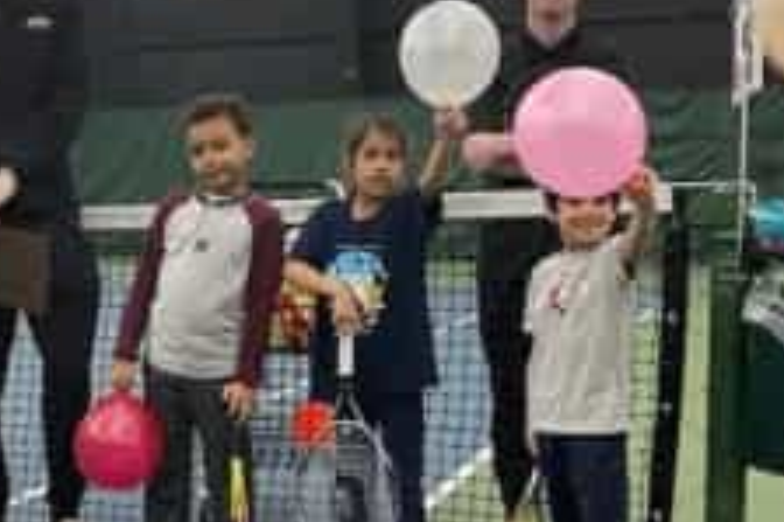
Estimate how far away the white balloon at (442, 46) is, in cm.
301.8
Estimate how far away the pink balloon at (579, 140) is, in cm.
262.1
